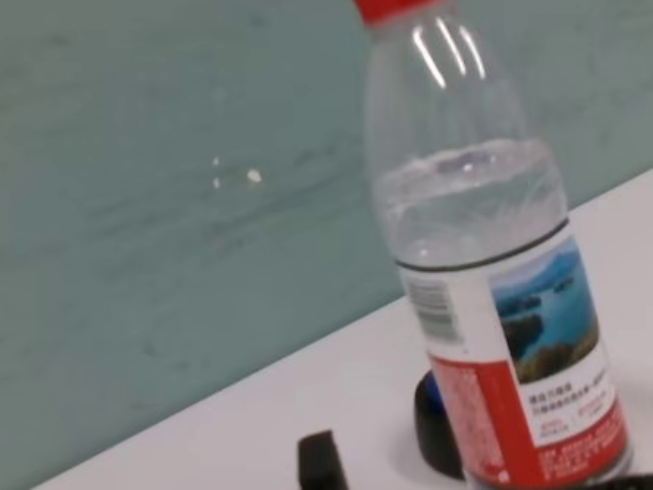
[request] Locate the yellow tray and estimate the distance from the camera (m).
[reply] Yellow tray not found
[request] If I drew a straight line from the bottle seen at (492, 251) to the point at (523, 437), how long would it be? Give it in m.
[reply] 0.070
